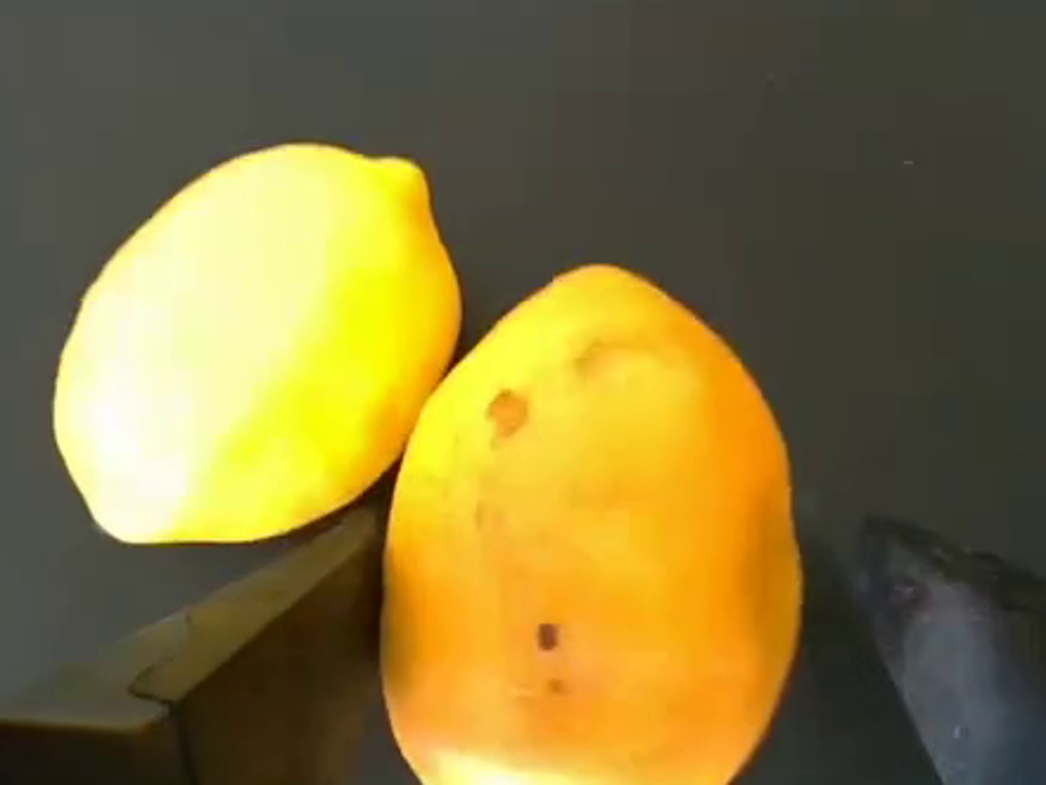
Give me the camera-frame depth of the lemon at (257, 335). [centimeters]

10.1 cm.

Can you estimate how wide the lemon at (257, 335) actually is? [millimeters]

Around 59 mm, I'd say.

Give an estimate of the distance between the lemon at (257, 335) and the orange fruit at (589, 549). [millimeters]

roughly 53 mm

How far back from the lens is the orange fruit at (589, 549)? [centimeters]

8.3 cm, roughly.

